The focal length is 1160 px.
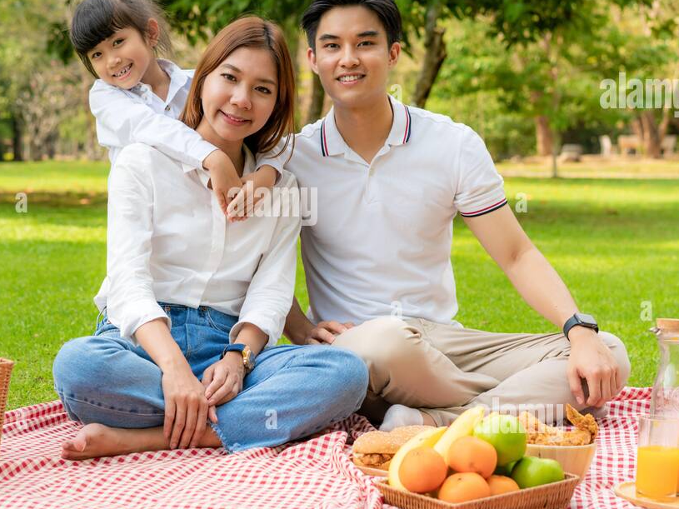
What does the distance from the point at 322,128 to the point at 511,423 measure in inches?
63.2

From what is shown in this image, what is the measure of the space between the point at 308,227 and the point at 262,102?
672mm

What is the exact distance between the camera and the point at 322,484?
3.43 metres

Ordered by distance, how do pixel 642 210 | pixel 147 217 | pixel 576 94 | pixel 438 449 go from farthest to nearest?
pixel 576 94 → pixel 642 210 → pixel 147 217 → pixel 438 449

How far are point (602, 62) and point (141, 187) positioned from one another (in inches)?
890

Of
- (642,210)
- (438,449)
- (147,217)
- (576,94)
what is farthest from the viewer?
(576,94)

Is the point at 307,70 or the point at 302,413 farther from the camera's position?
the point at 307,70

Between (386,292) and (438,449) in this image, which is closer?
(438,449)

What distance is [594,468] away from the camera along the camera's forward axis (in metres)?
3.80

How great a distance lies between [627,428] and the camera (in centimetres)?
431

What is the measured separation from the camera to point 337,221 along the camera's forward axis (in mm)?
4342

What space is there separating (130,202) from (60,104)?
37885 mm

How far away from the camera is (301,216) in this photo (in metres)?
4.29

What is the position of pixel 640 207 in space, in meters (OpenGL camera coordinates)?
(4.61, 0.73, -18.09)

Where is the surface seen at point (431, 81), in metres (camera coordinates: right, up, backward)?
(1.09, 2.08, -13.93)

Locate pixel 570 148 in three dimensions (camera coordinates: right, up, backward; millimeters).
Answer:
(9684, 4452, -49289)

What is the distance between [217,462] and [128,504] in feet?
1.55

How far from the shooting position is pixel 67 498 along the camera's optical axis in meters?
3.25

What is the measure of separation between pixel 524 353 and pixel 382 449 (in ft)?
3.31

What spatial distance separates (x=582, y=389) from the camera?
4.01m

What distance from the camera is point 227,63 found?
3.88 metres

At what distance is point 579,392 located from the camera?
3.97m
